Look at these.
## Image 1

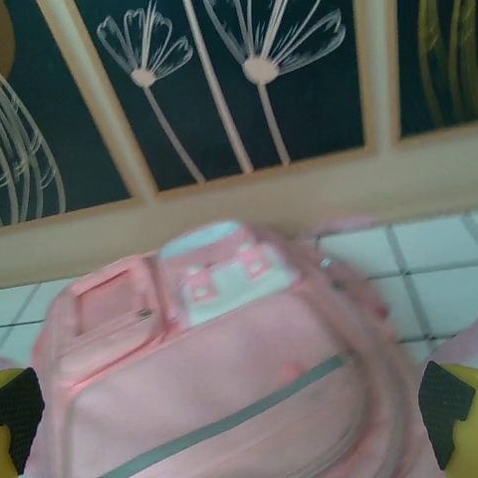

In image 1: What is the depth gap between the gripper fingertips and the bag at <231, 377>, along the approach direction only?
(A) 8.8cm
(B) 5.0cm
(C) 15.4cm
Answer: C
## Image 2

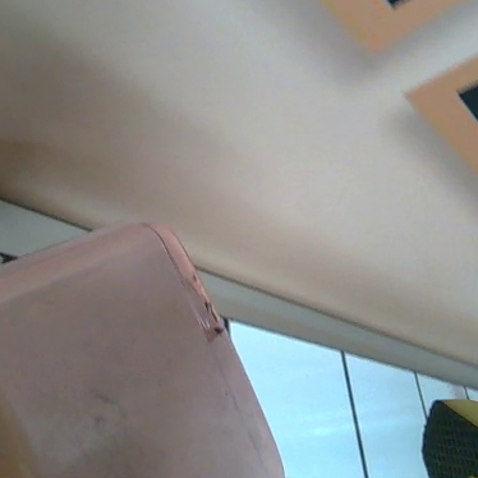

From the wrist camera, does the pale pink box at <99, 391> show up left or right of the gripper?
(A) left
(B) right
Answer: A
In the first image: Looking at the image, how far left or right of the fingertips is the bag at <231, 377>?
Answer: Right by 0.6cm
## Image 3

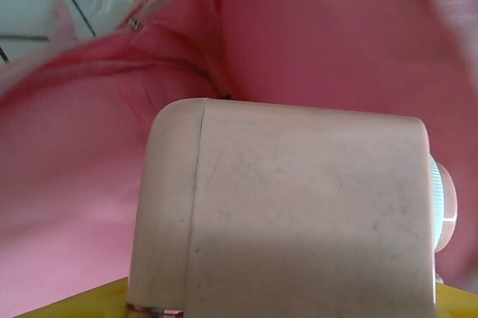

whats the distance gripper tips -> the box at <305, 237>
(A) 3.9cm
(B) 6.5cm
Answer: A
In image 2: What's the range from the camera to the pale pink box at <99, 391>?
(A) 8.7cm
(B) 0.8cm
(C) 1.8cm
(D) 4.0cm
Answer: A
